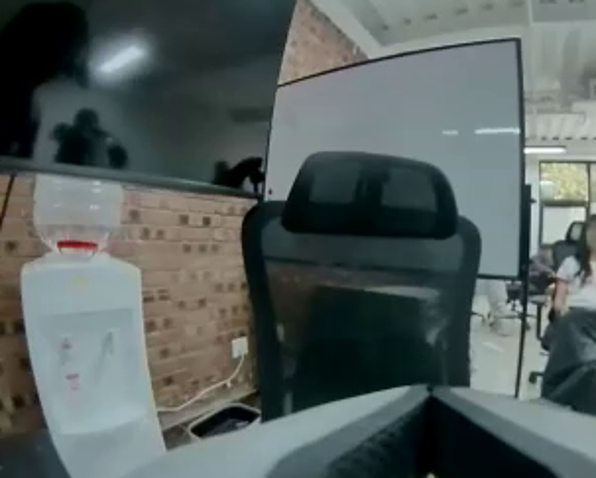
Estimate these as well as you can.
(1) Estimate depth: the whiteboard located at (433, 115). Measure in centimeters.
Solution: 91.1
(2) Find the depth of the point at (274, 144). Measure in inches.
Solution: 56.5
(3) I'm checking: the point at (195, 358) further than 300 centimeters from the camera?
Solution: nope
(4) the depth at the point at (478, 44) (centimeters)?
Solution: 79.3
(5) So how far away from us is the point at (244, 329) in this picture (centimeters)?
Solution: 150.4
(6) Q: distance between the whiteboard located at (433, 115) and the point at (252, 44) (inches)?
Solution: 26.3
